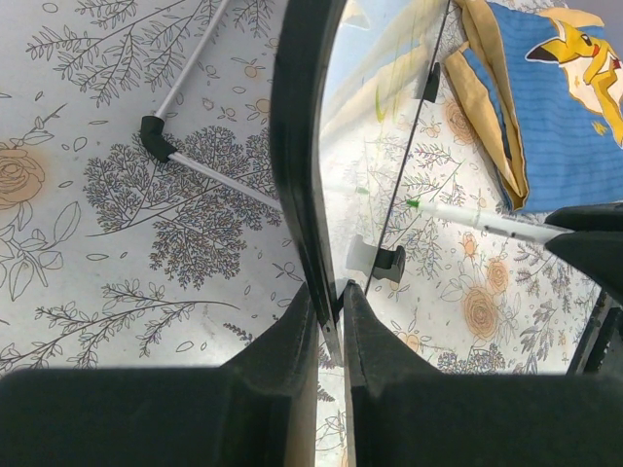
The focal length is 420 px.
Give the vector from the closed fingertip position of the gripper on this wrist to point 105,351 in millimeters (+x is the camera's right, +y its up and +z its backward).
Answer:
(-100, -33, -44)

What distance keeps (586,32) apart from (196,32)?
0.514 m

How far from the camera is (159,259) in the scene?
0.704 ft

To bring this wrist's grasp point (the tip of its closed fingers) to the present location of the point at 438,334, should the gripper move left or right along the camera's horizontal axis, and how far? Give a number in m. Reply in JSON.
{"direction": "right", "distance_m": 0.083}

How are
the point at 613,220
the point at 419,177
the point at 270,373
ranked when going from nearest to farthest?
the point at 270,373, the point at 613,220, the point at 419,177

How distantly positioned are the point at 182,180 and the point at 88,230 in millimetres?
53

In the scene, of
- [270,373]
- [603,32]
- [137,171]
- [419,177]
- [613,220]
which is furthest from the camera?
[603,32]

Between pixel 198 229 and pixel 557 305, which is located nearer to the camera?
pixel 198 229

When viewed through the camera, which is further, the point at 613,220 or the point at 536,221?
the point at 536,221

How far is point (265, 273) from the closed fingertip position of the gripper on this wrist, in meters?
0.097

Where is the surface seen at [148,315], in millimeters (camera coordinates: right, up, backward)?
(-78, -40, -205)

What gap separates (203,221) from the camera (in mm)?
231

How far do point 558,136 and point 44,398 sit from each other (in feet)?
1.610

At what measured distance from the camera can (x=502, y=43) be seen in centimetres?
37.6

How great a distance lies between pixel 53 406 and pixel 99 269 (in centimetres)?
18.5

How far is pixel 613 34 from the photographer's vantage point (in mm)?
601

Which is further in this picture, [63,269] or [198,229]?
[198,229]

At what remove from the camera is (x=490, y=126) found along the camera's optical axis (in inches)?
14.29

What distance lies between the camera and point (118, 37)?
0.768 ft

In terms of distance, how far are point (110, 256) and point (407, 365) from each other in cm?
17.1

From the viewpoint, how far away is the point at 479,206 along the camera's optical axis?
1.154 ft

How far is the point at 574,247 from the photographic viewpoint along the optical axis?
7.18 inches

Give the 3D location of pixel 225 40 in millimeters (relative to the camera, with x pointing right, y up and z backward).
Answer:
(-54, 122, -268)

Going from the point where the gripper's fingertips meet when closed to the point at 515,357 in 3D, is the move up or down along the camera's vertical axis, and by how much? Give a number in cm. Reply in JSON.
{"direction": "down", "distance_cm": 8.0}

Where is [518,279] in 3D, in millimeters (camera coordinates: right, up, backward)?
(182, -41, -354)

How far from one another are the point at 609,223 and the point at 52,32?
286mm

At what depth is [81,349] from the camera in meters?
0.189
